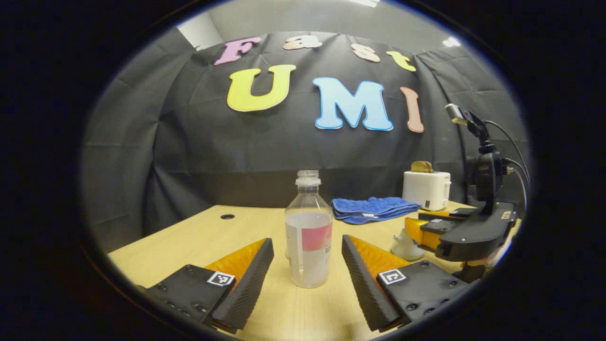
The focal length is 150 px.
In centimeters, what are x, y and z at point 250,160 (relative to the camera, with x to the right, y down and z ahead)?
(-22.1, -6.0, 60.8)

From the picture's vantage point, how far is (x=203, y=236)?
332mm

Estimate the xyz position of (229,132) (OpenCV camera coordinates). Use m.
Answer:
(-0.329, -0.205, 0.596)

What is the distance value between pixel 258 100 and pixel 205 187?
0.526 metres

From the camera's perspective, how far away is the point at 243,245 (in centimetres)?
32.1

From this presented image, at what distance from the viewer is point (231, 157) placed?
60.3 cm

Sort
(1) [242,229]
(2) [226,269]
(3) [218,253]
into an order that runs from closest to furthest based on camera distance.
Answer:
(2) [226,269] < (3) [218,253] < (1) [242,229]

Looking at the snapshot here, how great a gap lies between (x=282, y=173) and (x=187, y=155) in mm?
506

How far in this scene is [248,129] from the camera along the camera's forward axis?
0.600m

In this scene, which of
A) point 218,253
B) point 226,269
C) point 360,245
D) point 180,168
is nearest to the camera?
point 226,269

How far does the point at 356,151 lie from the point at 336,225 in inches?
14.32

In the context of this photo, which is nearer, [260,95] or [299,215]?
[299,215]

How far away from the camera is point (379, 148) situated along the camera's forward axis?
0.630 metres

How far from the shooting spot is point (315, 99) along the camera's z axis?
0.606 m

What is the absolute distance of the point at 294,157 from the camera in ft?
2.019

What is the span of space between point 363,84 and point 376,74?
0.163m

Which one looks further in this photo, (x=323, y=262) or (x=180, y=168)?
(x=180, y=168)

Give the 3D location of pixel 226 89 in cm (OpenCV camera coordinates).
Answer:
(-39.0, -48.1, 58.2)

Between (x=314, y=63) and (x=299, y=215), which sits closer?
(x=299, y=215)

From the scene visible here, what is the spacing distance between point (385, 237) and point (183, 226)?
63.5 cm

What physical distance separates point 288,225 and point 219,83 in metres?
0.851

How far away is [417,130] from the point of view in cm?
64.0

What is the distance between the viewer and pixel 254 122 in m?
0.600
